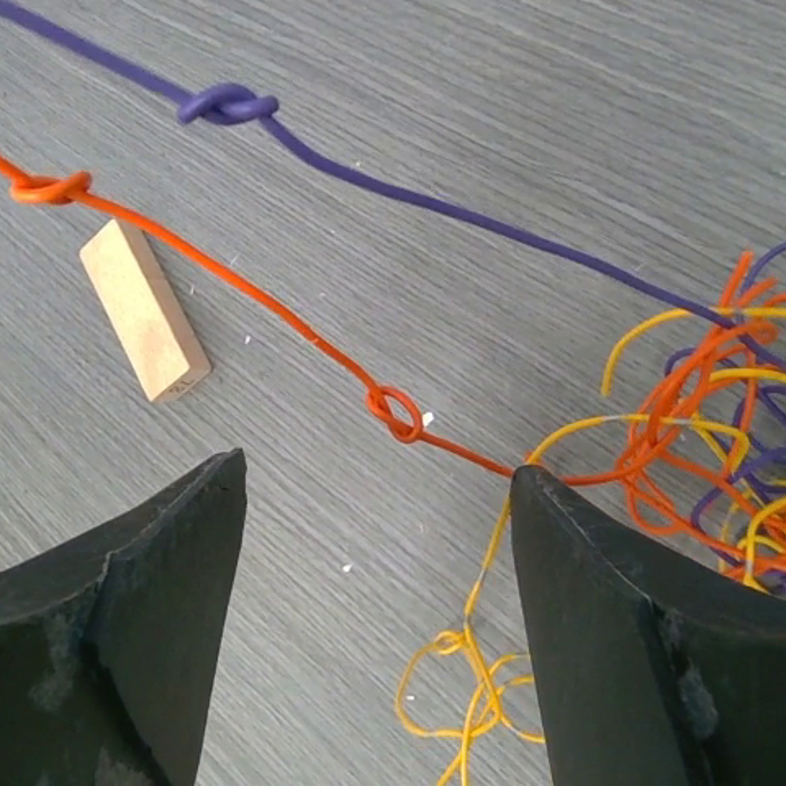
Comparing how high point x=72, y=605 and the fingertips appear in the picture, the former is lower.
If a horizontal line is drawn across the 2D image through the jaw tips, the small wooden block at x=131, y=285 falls above it.
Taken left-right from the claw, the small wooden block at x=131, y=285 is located 101 millimeters left.
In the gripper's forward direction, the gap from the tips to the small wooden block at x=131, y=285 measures 132 millimeters.
